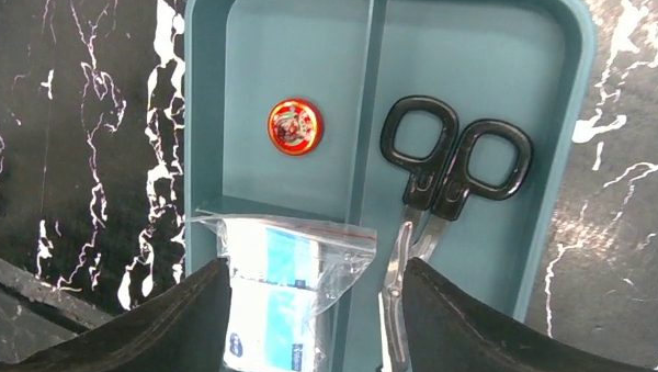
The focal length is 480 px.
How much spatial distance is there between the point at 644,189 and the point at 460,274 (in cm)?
8.2

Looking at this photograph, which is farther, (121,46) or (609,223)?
(121,46)

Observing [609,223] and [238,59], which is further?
[238,59]

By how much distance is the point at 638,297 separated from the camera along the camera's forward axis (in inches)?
7.94

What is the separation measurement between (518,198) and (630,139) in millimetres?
47

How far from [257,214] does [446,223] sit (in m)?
0.091

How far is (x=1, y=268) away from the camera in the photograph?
323 mm

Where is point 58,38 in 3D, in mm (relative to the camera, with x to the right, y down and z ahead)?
(-146, -79, 255)

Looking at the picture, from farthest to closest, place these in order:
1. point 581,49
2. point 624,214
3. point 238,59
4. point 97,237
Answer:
1. point 97,237
2. point 238,59
3. point 624,214
4. point 581,49

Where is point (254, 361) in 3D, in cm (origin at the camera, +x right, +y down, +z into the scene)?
(-4.0, 9.5, 25.1)

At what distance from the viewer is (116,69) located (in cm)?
24.9

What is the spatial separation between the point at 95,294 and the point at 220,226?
0.418 ft

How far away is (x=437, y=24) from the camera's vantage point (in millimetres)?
197

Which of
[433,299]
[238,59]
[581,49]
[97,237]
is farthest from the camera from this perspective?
[97,237]

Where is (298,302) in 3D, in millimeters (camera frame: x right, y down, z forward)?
(-15, 58, 237)

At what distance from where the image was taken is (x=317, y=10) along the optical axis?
21.0 cm

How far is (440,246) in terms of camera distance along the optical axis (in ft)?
0.723

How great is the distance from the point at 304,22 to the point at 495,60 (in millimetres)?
83

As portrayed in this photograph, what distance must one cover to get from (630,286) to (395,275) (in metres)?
0.100

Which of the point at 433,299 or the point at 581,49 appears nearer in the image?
the point at 433,299

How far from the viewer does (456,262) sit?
0.722ft

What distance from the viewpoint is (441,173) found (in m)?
0.208

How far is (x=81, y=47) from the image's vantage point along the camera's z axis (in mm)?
252
